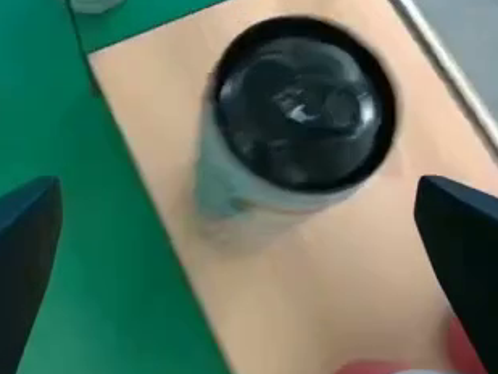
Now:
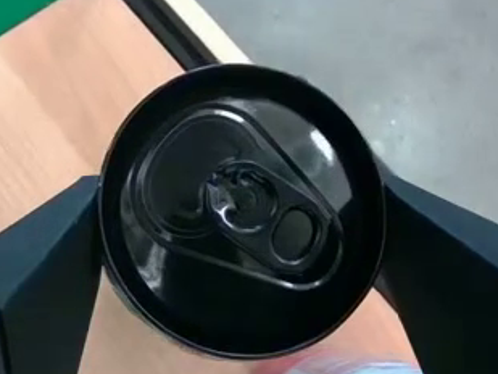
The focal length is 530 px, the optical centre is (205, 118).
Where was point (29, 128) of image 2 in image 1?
hidden
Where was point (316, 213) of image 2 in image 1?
moved
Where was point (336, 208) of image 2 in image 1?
moved
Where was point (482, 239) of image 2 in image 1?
on the gripper
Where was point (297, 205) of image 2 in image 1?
moved
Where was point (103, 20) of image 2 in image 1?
out of view
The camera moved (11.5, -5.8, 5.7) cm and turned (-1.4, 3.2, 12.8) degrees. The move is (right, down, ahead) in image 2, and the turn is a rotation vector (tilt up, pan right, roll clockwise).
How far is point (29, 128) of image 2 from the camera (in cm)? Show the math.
In image 1: hidden, so can't triangulate
Estimated depth: about 27.1 cm
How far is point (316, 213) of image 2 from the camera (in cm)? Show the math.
In image 1: it moved, so can't triangulate
Estimated depth: about 9.7 cm
